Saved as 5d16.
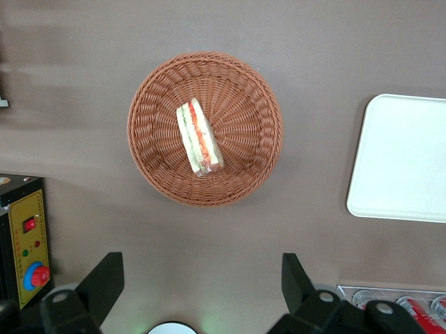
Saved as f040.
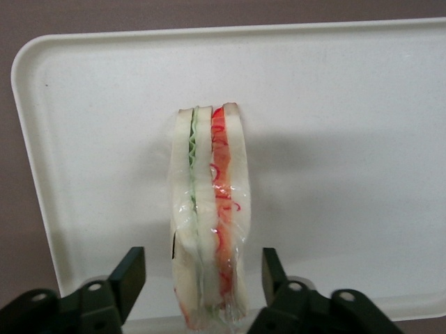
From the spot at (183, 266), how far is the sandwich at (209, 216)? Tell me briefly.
Just about 1.2 inches.
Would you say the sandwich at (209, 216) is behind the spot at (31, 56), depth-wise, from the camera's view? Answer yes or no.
No.
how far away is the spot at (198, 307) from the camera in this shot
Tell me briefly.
5.4 inches.
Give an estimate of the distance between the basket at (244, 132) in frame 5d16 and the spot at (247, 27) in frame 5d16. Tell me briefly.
About 7.9 inches, straight-line.
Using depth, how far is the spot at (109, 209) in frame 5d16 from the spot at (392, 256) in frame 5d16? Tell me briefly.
That's roughly 26.4 inches.
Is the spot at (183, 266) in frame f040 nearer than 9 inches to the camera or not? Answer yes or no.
Yes.
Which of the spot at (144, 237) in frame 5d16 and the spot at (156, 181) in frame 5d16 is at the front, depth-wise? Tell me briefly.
That would be the spot at (156, 181) in frame 5d16.
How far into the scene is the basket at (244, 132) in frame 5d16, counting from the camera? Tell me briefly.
About 21.6 inches.
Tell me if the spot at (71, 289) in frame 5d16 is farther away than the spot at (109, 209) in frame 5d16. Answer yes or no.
No.
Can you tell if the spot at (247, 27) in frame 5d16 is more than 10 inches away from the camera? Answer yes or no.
Yes.
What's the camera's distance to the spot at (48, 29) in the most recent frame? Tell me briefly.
The spot at (48, 29) in the most recent frame sits about 7.7 inches away.
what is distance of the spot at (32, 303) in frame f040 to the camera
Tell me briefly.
Around 3.9 inches.
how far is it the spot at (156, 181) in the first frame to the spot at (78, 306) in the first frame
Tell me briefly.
Roughly 17.8 inches in a straight line.
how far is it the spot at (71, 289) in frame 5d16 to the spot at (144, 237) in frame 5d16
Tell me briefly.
21.4 inches
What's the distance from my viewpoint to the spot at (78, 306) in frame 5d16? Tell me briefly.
Approximately 3.9 inches.
